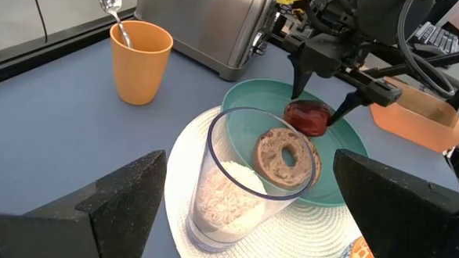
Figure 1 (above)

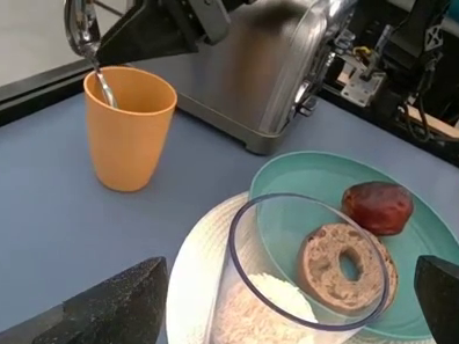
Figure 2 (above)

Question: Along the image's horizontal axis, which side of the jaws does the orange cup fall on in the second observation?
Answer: left

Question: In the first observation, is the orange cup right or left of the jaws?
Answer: left

